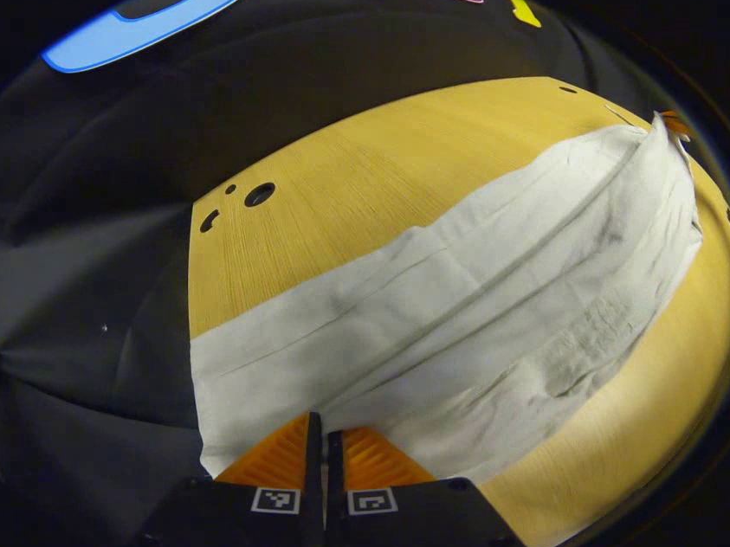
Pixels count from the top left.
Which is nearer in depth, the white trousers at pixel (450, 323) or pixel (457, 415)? Pixel (457, 415)
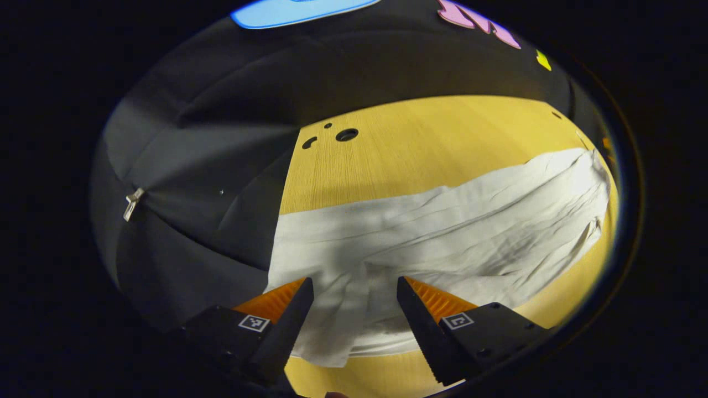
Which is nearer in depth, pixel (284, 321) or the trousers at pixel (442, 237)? Pixel (284, 321)
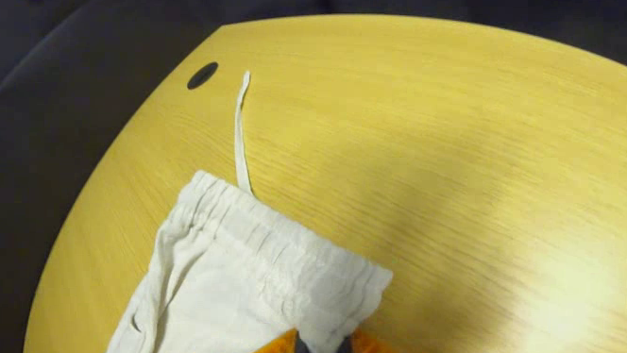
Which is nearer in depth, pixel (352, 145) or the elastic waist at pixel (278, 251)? The elastic waist at pixel (278, 251)
